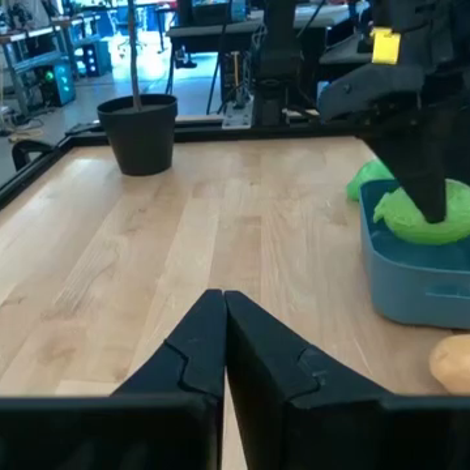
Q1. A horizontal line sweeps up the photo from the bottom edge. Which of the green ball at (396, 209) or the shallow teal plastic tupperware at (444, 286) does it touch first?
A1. the shallow teal plastic tupperware

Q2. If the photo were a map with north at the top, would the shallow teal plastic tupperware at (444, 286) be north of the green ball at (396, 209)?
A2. no

